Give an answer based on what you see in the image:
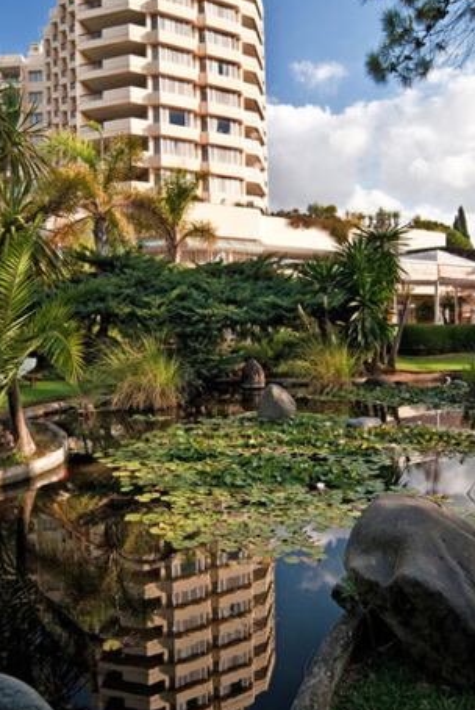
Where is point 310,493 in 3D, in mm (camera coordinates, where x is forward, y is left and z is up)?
(6098, -755, -1444)

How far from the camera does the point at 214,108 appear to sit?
46.2 meters

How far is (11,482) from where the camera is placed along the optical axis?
6.71 m

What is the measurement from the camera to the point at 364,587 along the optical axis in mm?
2919

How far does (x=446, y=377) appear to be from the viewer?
15.2 metres

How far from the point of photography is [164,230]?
23.2 meters

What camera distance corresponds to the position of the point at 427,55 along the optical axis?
4.38 m

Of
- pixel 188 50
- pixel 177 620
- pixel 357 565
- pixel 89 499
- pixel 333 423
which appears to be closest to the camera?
pixel 357 565

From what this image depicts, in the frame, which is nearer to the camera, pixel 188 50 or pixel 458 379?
pixel 458 379

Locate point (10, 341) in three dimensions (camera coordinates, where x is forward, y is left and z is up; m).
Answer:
(6.68, 2.69, 0.16)

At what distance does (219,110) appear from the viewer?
4647 centimetres

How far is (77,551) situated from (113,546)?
308mm

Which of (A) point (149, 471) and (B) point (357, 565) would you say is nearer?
(B) point (357, 565)

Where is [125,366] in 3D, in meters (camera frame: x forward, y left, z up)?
(12.15, 2.39, -0.25)

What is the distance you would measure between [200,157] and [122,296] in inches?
1413

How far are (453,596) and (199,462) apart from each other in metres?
4.91

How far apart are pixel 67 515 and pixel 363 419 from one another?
545 centimetres

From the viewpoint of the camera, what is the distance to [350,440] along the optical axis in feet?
27.9

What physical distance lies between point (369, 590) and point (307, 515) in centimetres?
257

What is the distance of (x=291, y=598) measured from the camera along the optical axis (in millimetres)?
4091

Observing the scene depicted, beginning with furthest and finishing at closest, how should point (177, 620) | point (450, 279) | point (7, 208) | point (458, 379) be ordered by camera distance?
point (450, 279) → point (458, 379) → point (7, 208) → point (177, 620)

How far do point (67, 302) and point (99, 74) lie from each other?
43.4m

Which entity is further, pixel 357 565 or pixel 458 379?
pixel 458 379
